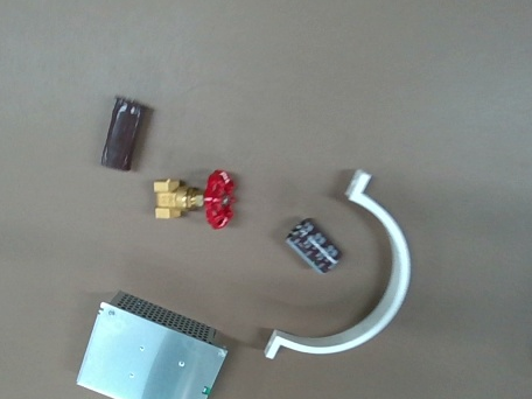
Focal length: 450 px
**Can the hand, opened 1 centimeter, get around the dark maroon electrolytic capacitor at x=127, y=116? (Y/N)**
N

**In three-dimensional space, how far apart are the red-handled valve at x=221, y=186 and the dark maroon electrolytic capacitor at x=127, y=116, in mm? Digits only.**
104

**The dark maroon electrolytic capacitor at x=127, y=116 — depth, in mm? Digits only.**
399

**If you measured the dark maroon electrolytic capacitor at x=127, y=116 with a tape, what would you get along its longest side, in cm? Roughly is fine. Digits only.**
6

